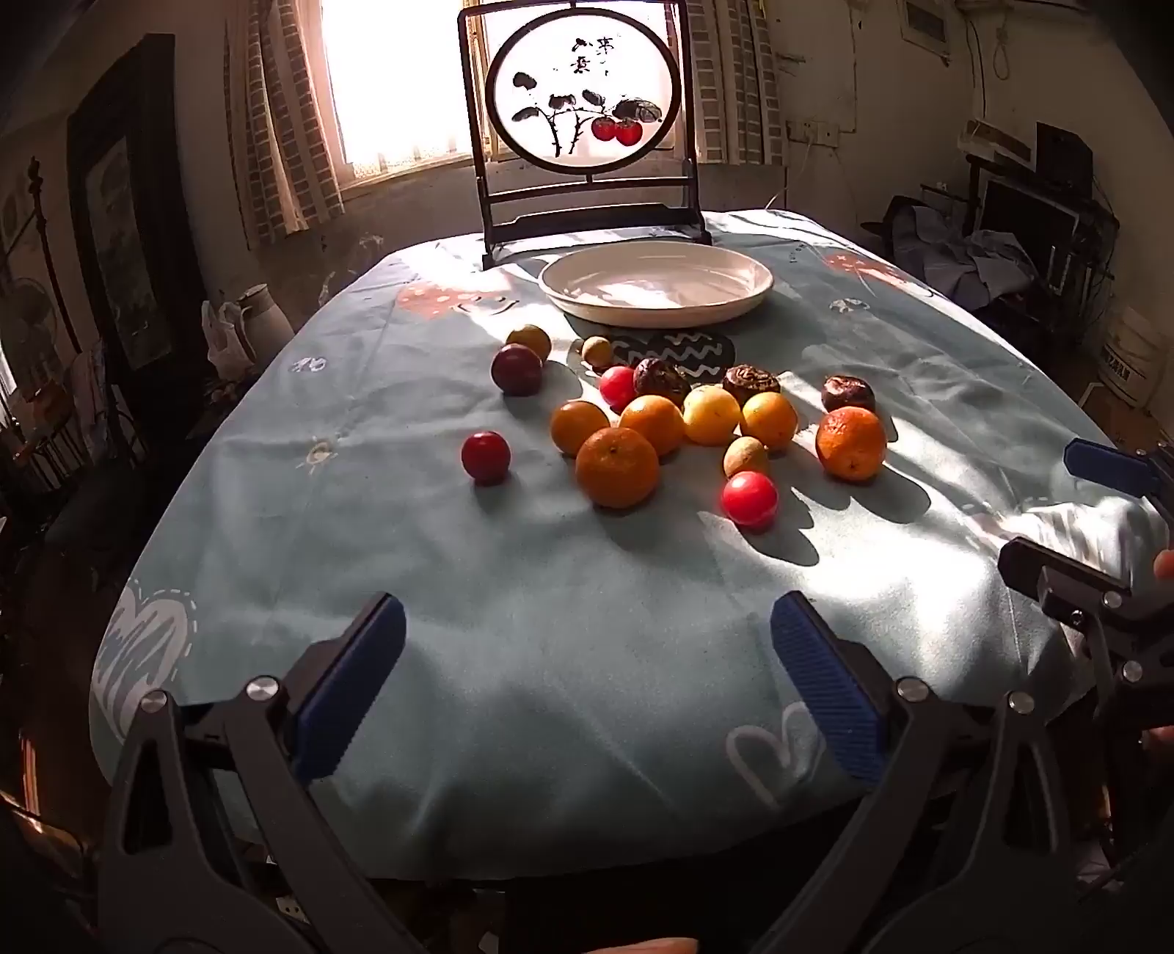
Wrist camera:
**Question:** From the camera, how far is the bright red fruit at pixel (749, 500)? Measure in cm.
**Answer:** 21.9

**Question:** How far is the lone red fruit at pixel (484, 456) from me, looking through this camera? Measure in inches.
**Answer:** 10.3

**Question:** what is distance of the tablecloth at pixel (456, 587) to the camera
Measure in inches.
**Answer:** 8.5

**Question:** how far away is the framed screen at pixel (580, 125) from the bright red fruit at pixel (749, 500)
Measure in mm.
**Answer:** 653

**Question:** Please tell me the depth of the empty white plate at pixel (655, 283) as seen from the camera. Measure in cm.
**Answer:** 49.8

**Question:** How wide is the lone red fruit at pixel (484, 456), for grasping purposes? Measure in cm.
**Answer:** 3.0

